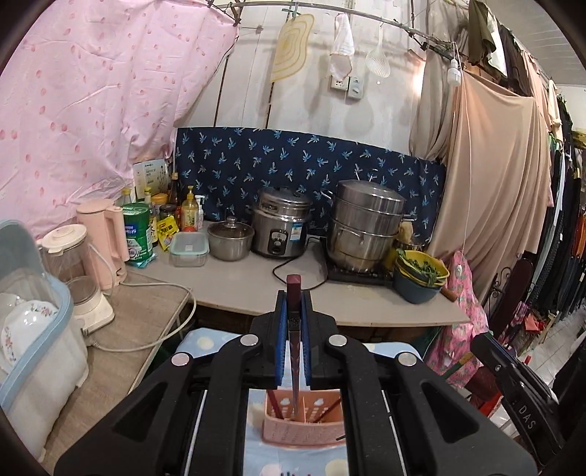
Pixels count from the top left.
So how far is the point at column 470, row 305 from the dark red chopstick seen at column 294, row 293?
The distance is about 1.117 meters.
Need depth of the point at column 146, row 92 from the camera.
0.617 meters or so.
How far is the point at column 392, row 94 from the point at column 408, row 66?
It comes to 0.256 meters.
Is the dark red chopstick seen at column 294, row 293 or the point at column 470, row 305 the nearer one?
The dark red chopstick seen at column 294, row 293 is in front.
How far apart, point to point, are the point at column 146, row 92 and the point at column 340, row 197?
0.899 meters
